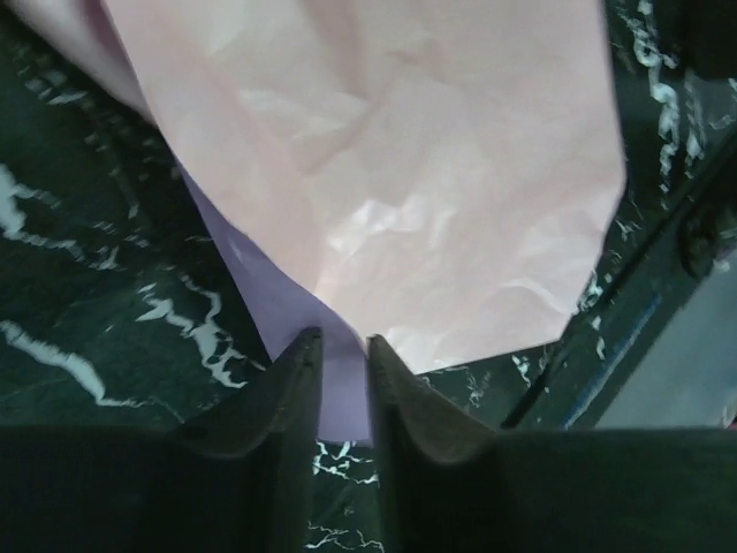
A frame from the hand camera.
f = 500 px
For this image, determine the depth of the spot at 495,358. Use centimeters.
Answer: 35.4
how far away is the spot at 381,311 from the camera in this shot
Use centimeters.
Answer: 23.0
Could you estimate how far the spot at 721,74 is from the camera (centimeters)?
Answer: 36.5
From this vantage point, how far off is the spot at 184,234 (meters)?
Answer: 0.192
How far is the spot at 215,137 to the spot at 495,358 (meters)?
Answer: 0.273
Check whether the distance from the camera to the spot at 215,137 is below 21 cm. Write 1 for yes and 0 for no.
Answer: 1
